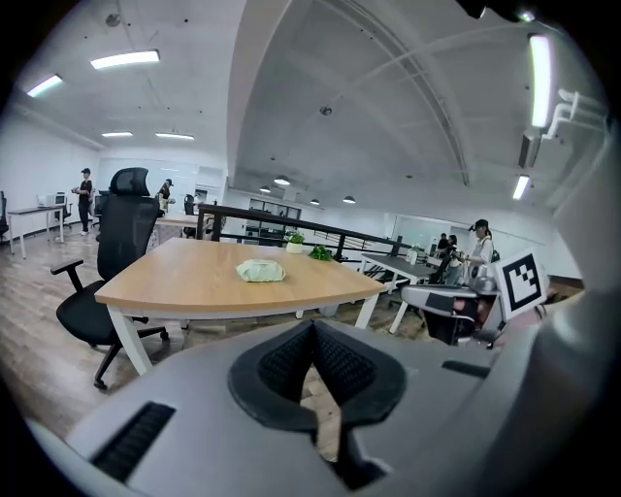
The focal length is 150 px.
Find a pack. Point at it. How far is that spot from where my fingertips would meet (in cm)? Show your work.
Where the fingertips would meet: at (320, 315), depth ≈ 11.0 cm
Pack: at (261, 271), depth ≈ 53.4 cm
Ahead = object depth - fingertip depth = 53.4 - 11.0 = 42.4 cm
Right of the fingertips ≈ -19.1 cm
Down from the fingertips ≈ 3.3 cm
Straight-line distance = sqrt(ahead^2 + right^2 + down^2) = sqrt(42.4^2 + (-19.1)^2 + 3.3^2) = 46.6 cm
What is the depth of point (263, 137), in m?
3.60
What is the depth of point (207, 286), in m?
0.41
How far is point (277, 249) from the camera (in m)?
1.14
